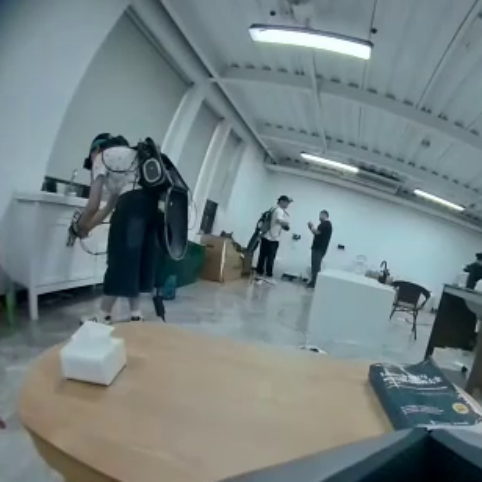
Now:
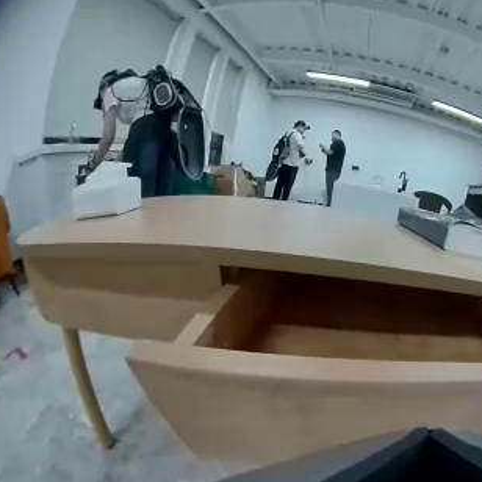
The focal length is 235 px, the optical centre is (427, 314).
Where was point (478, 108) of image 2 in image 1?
[455, 196]
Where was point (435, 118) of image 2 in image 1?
[416, 203]
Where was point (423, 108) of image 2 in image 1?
[405, 194]
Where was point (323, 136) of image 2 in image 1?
[312, 215]
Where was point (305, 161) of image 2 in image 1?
[293, 237]
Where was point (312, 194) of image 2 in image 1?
[297, 269]
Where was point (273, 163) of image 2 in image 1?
[255, 235]
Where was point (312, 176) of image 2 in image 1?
[298, 251]
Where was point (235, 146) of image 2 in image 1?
[228, 215]
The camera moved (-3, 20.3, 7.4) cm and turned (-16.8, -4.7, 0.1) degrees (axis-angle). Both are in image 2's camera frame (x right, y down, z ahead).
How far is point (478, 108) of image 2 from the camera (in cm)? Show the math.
Same point in image 1: (455, 196)
Lens distortion: too large to triangulate
Depth ~ 359.9 cm
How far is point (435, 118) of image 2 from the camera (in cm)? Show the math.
Same point in image 1: (416, 203)
Lens distortion: too large to triangulate
Depth ~ 414.1 cm
